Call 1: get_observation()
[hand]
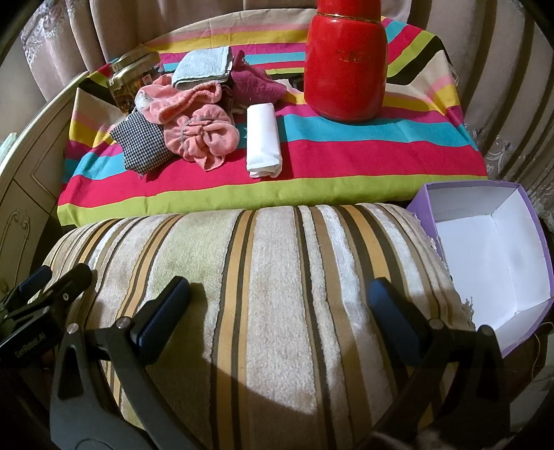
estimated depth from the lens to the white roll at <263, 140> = 10.0 inches.
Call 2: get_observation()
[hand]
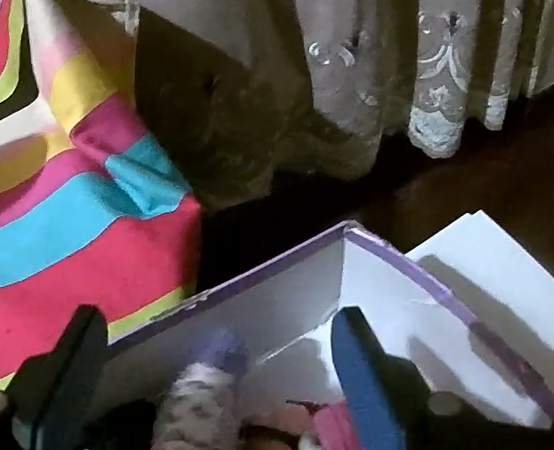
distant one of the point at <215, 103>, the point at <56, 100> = The point at <215, 103>.
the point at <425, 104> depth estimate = 39.1 inches.
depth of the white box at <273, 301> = 11.4 inches.
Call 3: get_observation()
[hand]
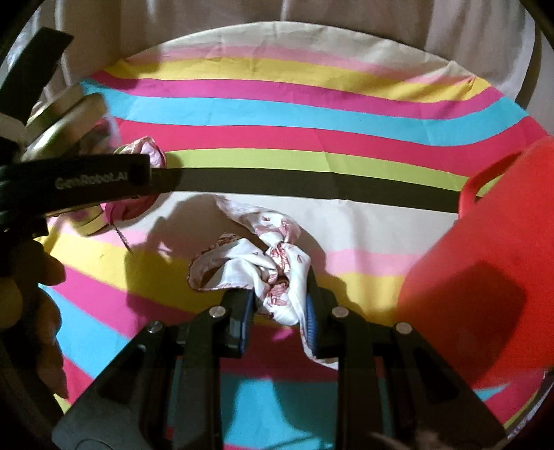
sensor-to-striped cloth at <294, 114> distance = 13.1 inches.
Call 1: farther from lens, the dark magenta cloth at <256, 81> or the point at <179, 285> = The dark magenta cloth at <256, 81>.
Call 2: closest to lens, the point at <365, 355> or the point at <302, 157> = The point at <365, 355>.
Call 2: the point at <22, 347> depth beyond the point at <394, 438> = 6.6 inches.
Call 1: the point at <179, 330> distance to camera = 3.5 inches.
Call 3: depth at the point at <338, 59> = 11.8 inches.
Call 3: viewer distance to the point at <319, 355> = 2.5 inches.
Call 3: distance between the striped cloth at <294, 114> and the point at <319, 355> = 13.7 inches.
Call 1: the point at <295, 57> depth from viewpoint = 19.3 inches.
